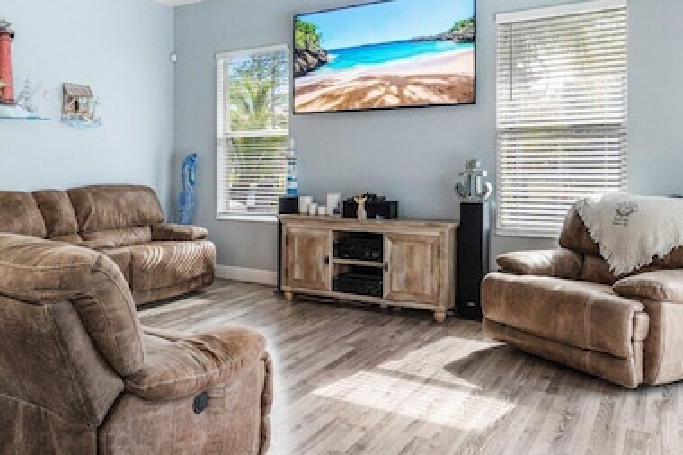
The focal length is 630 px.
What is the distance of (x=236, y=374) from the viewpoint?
2289 millimetres

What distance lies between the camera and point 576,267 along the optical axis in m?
4.45

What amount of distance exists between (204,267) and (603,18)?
3.81 m

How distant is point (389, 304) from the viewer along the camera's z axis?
5.29 m

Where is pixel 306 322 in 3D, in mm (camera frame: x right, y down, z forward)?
(-284, 724, 4895)

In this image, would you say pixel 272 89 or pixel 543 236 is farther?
pixel 272 89

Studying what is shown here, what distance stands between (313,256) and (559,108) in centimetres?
228

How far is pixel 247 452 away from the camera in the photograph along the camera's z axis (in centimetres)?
245

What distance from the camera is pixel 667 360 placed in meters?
3.60

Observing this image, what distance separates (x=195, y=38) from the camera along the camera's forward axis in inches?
259

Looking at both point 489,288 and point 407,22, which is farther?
point 407,22

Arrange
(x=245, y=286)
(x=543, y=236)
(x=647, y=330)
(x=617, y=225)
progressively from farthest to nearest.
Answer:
1. (x=245, y=286)
2. (x=543, y=236)
3. (x=617, y=225)
4. (x=647, y=330)

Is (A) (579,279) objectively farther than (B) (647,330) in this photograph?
Yes

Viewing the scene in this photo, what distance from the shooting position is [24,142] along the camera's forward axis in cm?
522

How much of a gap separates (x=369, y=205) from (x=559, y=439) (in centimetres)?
276

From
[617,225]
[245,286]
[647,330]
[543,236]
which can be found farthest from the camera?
[245,286]

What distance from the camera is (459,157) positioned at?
532cm

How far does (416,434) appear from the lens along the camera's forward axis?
117 inches

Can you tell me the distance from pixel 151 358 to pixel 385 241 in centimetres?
331

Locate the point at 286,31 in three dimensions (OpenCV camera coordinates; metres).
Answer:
(-0.54, -1.93, 6.05)

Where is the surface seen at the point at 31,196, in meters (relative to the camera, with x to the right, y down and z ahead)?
(-2.64, -0.25, 5.06)

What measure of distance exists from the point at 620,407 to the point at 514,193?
214cm

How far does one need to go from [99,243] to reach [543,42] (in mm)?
4027
